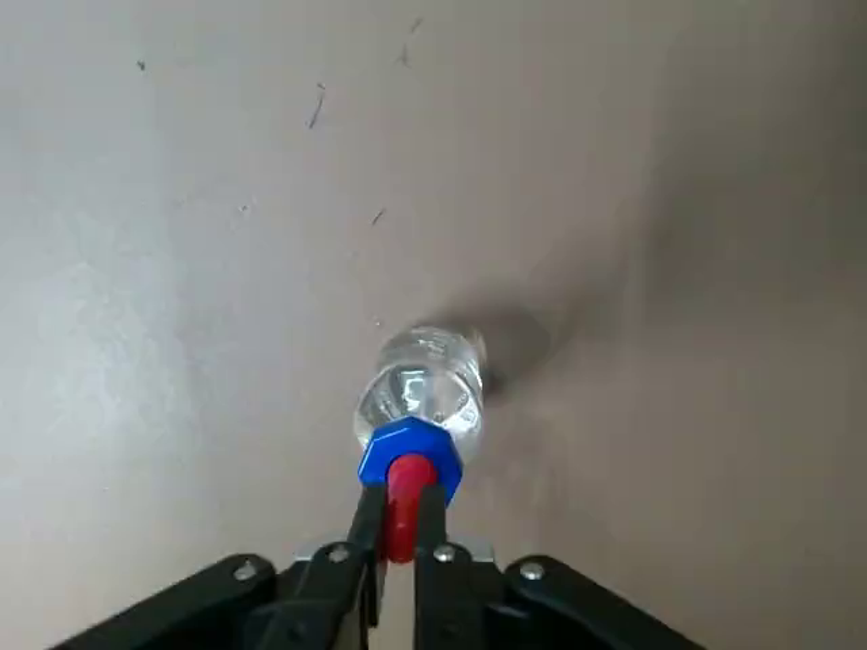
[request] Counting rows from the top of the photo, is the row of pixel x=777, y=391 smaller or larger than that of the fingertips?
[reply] smaller
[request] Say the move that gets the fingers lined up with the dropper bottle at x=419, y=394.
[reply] 0.1 inches to the right and 0.8 inches up
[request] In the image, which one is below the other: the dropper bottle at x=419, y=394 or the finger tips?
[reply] the finger tips
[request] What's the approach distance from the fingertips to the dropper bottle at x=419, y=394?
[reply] approximately 2.3 inches
